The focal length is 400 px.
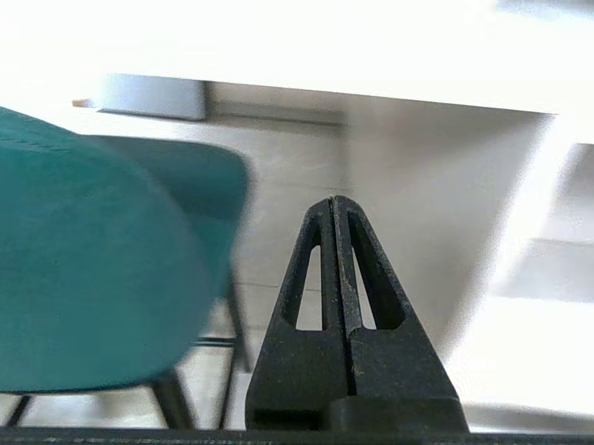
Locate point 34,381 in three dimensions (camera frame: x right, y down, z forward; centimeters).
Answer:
(-21.9, 13.4, 33.4)

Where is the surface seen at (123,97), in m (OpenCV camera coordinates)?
(-0.900, -0.655, 2.080)

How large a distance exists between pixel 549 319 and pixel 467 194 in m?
0.330

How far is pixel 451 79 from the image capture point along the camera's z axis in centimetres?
24.1

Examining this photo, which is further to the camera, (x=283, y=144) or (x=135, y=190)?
(x=283, y=144)

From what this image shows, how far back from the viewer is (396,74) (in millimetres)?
241

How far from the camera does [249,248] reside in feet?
4.467

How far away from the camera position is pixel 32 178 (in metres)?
0.195

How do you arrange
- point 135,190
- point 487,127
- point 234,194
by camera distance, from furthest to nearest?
point 234,194
point 487,127
point 135,190

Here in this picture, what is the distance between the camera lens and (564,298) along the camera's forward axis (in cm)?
61.0

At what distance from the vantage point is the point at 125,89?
6.731ft

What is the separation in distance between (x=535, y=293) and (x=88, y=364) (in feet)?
2.025

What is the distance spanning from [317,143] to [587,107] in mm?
1819

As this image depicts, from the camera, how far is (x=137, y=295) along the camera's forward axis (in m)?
0.287

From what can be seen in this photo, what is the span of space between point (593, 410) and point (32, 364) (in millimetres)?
605

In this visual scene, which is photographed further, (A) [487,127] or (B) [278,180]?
(B) [278,180]

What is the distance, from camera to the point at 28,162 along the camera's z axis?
0.191 metres

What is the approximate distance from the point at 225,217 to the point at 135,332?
20.8cm

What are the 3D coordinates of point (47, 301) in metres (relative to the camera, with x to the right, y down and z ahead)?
(-0.160, 0.051, 0.256)

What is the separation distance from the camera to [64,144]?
0.642 feet

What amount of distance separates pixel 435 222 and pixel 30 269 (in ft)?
1.307

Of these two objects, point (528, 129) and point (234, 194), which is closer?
point (528, 129)

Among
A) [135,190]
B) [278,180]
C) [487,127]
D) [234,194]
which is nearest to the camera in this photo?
[135,190]
